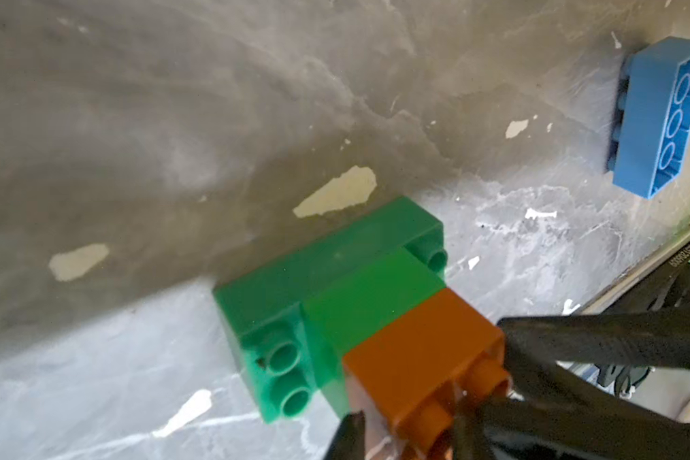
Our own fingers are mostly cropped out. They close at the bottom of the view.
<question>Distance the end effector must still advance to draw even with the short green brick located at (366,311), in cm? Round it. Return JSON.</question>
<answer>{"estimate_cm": 2}</answer>
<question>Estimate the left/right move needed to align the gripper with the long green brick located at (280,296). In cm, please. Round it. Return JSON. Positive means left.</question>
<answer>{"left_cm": 3}</answer>
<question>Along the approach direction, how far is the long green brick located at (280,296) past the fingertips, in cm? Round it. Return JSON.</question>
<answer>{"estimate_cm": 3}</answer>
